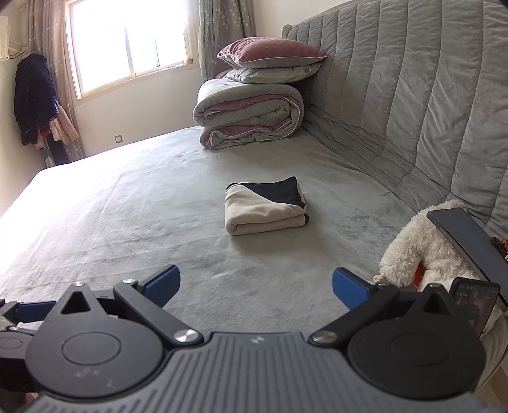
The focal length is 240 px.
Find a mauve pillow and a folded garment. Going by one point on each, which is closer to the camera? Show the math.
Mauve pillow: at (270, 52), depth ≈ 84.0 cm
Folded garment: at (265, 211), depth ≈ 53.3 cm
Compare the depths: 53.3 < 84.0
Closer: folded garment
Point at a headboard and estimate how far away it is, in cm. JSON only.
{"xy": [412, 95], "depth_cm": 48.9}
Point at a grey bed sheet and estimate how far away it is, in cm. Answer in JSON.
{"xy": [133, 222], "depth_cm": 62.4}
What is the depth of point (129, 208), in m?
0.691
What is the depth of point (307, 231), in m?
0.520
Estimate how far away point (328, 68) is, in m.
0.869
